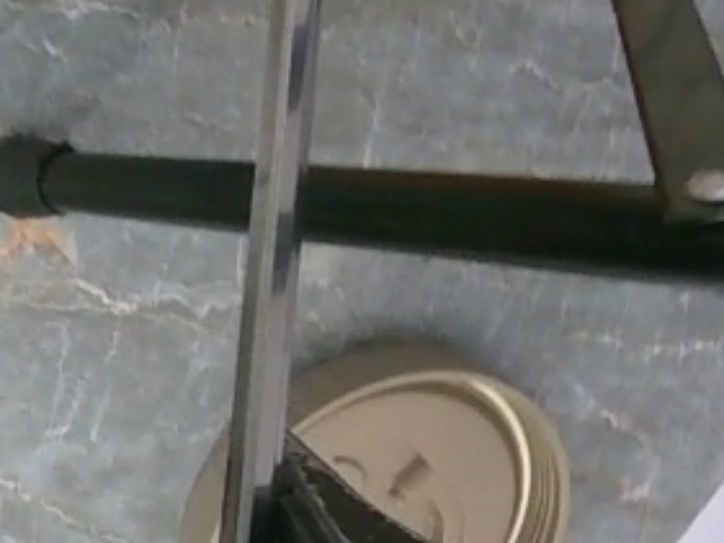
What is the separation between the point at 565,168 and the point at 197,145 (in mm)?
109

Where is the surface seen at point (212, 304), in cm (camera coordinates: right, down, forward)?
(-3.9, 0.9, 28.8)

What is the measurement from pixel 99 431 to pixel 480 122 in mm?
129

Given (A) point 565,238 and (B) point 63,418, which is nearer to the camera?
(A) point 565,238

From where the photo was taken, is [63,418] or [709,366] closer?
[63,418]

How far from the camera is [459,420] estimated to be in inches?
13.03

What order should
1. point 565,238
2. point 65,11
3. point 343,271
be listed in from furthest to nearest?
point 343,271 → point 65,11 → point 565,238

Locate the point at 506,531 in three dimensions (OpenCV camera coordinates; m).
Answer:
(0.042, 0.080, 0.357)

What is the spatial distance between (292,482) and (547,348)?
23.9 cm

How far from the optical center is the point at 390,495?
0.335 metres

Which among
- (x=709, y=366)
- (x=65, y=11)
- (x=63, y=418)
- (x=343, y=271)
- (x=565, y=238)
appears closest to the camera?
(x=565, y=238)

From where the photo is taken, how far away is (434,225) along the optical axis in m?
0.170

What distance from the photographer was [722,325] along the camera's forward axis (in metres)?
0.379

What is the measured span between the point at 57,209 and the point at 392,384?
0.378 ft

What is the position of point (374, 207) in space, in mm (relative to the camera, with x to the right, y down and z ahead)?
(1, -10, 176)

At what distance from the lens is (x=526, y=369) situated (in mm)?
348

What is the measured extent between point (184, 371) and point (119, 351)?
0.020m

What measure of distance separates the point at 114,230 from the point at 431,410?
0.109 metres

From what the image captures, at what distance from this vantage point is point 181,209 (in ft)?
0.669

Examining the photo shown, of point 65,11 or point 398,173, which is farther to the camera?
point 65,11

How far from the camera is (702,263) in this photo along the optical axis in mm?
147

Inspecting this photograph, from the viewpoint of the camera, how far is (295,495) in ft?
0.372

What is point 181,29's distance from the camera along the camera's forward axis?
25.8 centimetres
